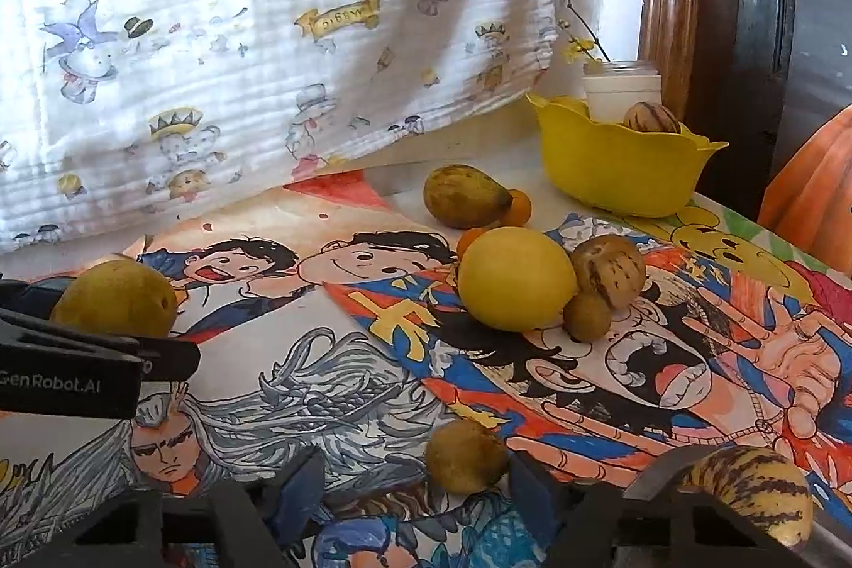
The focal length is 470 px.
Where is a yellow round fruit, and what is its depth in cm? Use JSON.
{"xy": [515, 279], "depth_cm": 22.8}
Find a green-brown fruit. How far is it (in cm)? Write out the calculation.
Location: (464, 195)
Opposite edges: (444, 225), (483, 172)
Size in the image = √((483 - 444)² + (225 - 172)²) = 66 px
True size ≈ 5.2 cm
Distance = focal length × true size / size in the image = 470 × 5.2 / 66 = 37.0 cm
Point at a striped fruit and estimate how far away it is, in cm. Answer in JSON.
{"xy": [651, 119], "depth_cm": 33.6}
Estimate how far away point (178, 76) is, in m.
0.231
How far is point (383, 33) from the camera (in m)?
0.304
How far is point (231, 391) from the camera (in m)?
0.196
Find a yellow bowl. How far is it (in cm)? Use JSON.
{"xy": [619, 166], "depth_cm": 38.0}
